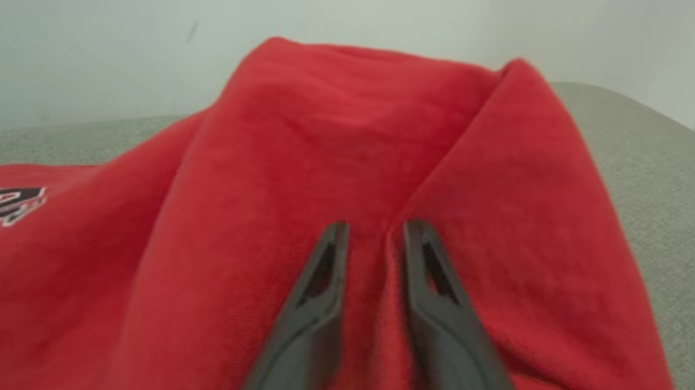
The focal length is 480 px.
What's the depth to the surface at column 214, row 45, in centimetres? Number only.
43.6
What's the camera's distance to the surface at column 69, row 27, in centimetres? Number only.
37.1
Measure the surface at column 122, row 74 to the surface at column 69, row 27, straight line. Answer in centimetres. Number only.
5.0
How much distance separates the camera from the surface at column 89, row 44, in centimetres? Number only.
38.3
